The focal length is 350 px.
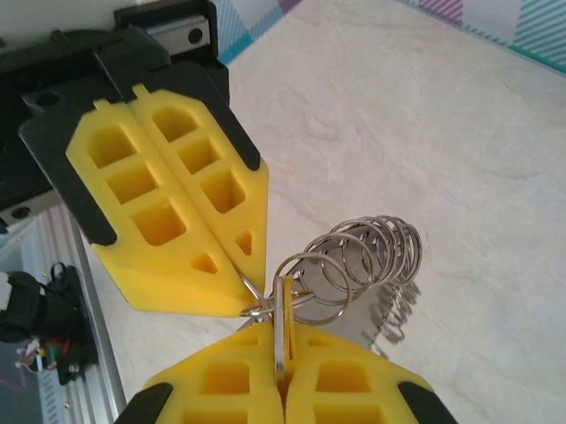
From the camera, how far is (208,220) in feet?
0.294

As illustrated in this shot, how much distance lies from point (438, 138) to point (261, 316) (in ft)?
1.444

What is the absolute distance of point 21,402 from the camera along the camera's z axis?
1.815ft

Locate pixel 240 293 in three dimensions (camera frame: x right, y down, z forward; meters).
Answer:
(-0.011, 0.020, 0.087)

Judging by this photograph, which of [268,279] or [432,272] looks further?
[268,279]

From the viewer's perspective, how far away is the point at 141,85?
3.76 inches

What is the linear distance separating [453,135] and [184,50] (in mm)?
414

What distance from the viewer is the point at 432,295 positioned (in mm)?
386

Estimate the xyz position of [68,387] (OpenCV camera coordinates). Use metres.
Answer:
(-0.327, 0.268, 0.526)

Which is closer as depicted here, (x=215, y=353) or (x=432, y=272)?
(x=215, y=353)

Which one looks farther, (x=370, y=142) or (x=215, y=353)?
(x=370, y=142)

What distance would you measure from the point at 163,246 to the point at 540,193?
1.423 ft

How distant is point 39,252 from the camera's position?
0.690 metres

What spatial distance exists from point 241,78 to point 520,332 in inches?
22.84

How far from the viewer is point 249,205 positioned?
0.095 metres

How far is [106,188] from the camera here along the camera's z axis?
0.083 metres

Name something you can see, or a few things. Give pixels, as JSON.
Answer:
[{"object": "key", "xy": [282, 323]}]

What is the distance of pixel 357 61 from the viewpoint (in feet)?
1.862
